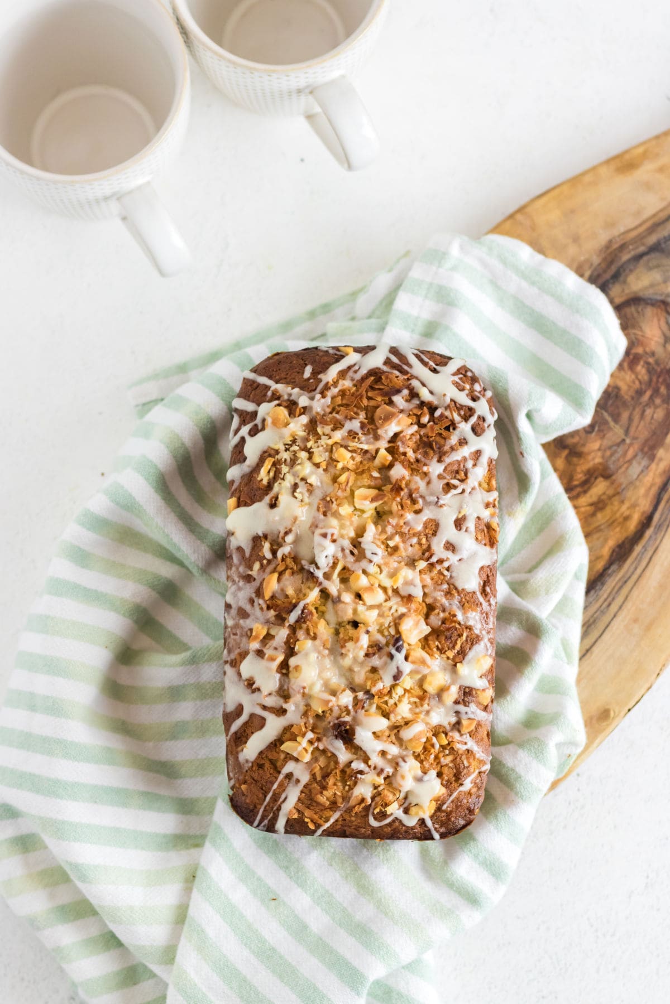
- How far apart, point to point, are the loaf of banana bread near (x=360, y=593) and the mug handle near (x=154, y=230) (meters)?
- approx 0.185 m
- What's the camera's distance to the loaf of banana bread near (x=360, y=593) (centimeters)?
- It's about 53.2 cm away.
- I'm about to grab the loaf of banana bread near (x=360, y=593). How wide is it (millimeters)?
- 107 mm wide.
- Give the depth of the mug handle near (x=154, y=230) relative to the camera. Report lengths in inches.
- Around 22.9 in.
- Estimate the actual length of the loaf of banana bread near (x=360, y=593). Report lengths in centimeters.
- Maybe 19.6 cm.
